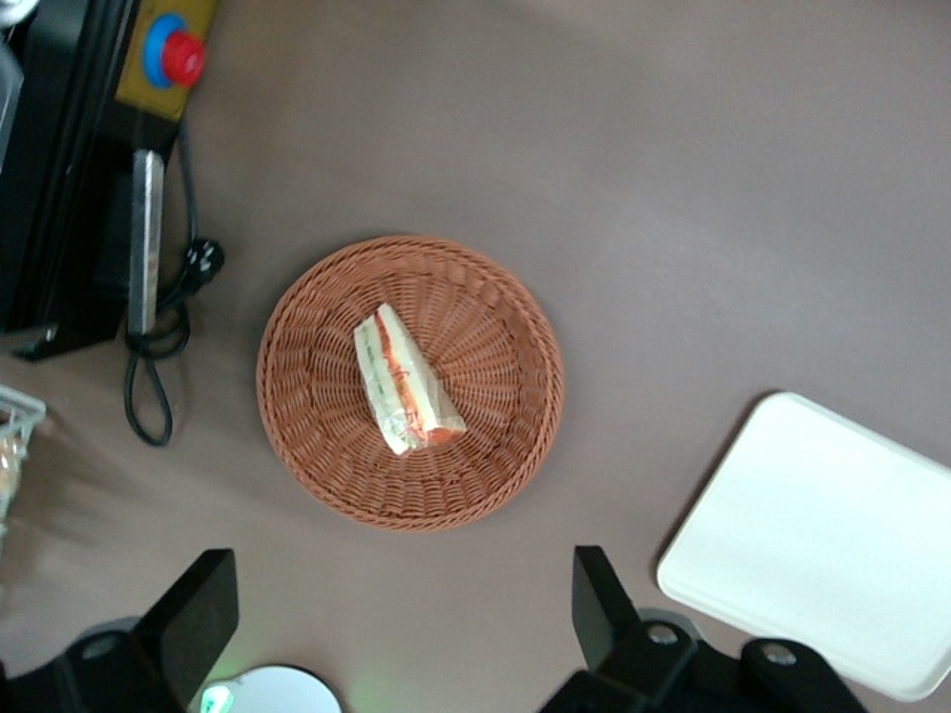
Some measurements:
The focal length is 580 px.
(1) How far does the sandwich at (400, 382) lie from the point of view of this shot? Roughly is fine. Say it as you would aloud.
Solution: fifty-one centimetres
(2) Could you estimate how far the basket at (505, 299) is from the camera? Roughly is fine. Say it as you would aloud.
Solution: fifty-four centimetres
(3) I'm about to grab the basket at (505, 299). How wide is it? Roughly is fine. Say it as you would aloud.
Solution: thirty centimetres
